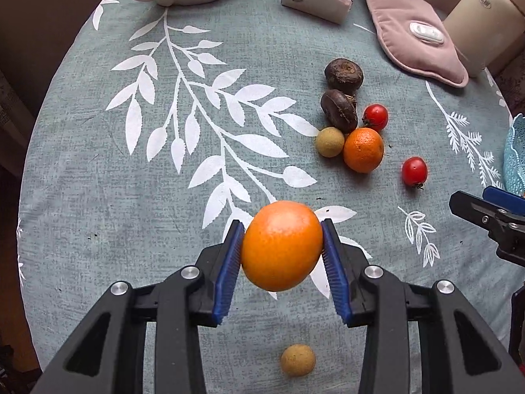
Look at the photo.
Q: If a gradient fades the image to black at its top edge, which of the small tan fruit at (296, 361) or the pink padded warmer would be dimmed more?
A: the pink padded warmer
Q: In a camera frame with z pointing forward, is the z-offset from the small tan fruit at (296, 361) to the pink padded warmer positive or negative?
A: positive
Q: If the arm swaps the places of the pink padded warmer and the small orange at (283, 242), which way does the pink padded warmer travel in the image, left or right?
A: left
Q: Does the right side of the frame lie nearer to the pink padded warmer than the left side does?
A: yes
